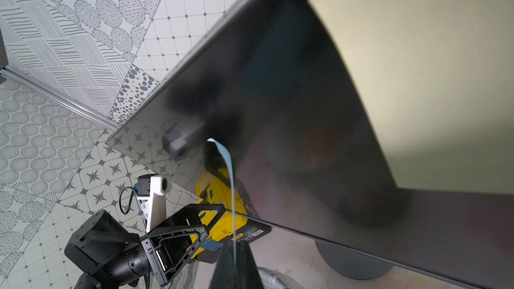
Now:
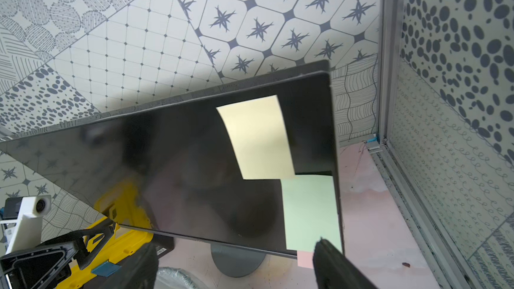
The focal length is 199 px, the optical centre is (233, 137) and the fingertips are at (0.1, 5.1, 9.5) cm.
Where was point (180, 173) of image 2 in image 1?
[267, 152]
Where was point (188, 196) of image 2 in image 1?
[279, 178]
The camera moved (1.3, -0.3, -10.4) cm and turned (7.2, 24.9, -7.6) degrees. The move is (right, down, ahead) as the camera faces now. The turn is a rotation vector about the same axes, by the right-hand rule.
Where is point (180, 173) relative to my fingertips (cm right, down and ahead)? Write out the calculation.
Same point in image 1: (267, 152)
Lens distortion: small
With the camera's turn undone = (267, 152) rotated by (-7.2, -24.9, 7.6) degrees = (175, 177)
Shift in x = 175 - 180 = -5 px, too small to triangulate
Estimated depth ≈ 26.7 cm
Right of the camera ≈ -7.1 cm
Down from the camera ≈ 4.5 cm
Offset = (right, down, depth) - fingertips = (-7.1, 4.5, 26.7) - (0.1, 5.1, 9.5) = (-7.2, -0.6, 17.2) cm
Between the fingers? no
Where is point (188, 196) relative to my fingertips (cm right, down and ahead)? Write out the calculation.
Same point in image 1: (279, 178)
Lens distortion: small
With the camera's turn undone = (279, 178) rotated by (-7.2, -24.9, 7.6) degrees = (183, 205)
Shift in y = 205 - 196 = 9 px, too small to triangulate
Estimated depth ≈ 31.6 cm
Right of the camera ≈ -7.0 cm
Down from the camera ≈ 8.8 cm
Offset = (right, down, depth) - fingertips = (-7.0, 8.8, 31.6) - (0.1, 5.1, 9.5) = (-7.1, 3.7, 22.1) cm
Between the fingers? no
